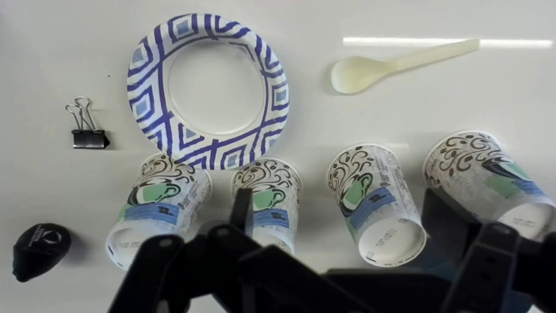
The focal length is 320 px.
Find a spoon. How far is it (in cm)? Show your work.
Pixel: (358, 71)
Edge pixels: (331, 79), (476, 50)
Apparent size = sqrt((476 - 331)**2 + (79 - 50)**2) = 148 px
Physical size ~ 14.2 cm
Depth = focal length * physical size / apparent size = 320 * 14.2 / 148 = 30.7 cm
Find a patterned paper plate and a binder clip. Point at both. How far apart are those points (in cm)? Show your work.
Patterned paper plate: at (188, 131), depth ~ 34.2 cm
Binder clip: at (89, 138), depth ~ 34.4 cm
Offset across the image ~ 10.7 cm
Depth offset = 34.4 - 34.2 = 0.2 cm
Distance = sqrt(offset across the image**2 + depth offset**2) = sqrt(10.7**2 + 0.2**2) = 10.7 cm
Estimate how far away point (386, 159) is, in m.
0.342
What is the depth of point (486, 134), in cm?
35.1
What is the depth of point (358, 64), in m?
0.310
